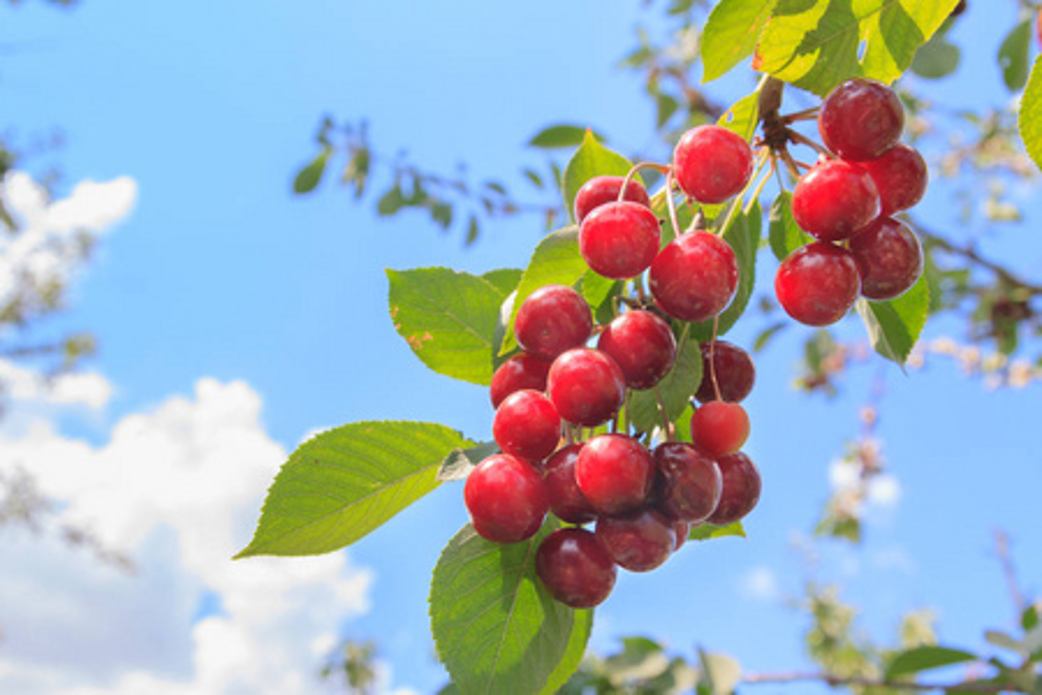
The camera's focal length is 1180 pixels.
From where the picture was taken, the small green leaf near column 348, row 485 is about 11.4 in away.
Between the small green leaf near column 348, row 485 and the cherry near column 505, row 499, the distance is 1.9 in.
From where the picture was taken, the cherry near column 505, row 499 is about 10.2 in away.
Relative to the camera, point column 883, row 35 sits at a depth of 11.1 in.
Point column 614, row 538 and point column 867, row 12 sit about 5.4 in from each other.
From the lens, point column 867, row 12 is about 10.9 in away.
